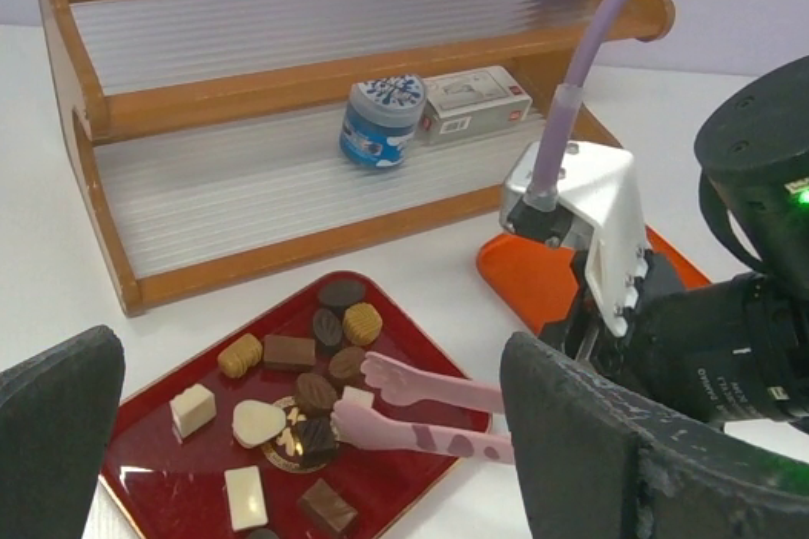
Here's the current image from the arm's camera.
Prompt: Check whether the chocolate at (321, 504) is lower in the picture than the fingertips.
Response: yes

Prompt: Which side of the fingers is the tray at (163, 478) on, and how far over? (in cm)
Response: left by 10.2 cm

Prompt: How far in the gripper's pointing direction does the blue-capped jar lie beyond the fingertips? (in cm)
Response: 36.6 cm

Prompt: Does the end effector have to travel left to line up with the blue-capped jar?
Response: no

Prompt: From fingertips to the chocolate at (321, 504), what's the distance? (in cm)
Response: 29.0 cm

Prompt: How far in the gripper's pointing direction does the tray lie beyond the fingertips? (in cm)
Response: 7.5 cm

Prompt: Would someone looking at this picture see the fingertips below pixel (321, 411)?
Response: no

